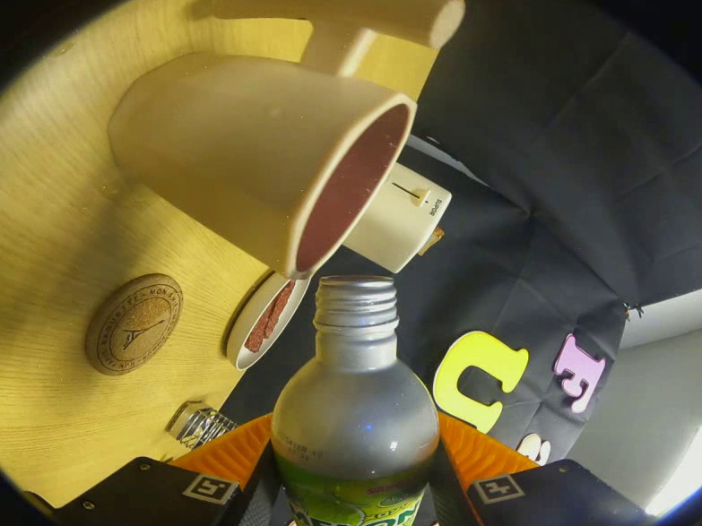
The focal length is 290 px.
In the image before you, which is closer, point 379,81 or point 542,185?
point 379,81

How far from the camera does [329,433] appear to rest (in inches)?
3.04

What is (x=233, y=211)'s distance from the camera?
0.260 feet

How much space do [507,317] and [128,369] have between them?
3.121ft

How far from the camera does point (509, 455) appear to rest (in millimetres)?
75

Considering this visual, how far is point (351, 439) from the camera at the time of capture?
7.5 cm

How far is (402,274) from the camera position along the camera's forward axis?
80.6cm

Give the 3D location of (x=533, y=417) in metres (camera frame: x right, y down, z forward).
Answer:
(0.650, 0.594, 0.742)

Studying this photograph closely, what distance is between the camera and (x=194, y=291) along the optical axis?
22.5 cm

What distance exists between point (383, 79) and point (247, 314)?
36.9 centimetres

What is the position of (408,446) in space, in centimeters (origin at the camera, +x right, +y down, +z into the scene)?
(1.9, 6.9, 7.8)

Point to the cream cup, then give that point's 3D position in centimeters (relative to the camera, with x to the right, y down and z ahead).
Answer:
[245,152], at (-2.7, -3.4, 6.9)

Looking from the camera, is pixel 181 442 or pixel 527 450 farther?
pixel 527 450

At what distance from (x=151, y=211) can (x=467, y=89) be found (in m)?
0.904

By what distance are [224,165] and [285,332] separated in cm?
67.0

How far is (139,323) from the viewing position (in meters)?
0.162

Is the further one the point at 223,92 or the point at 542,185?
the point at 542,185

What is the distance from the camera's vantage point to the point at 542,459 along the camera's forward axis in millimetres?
694
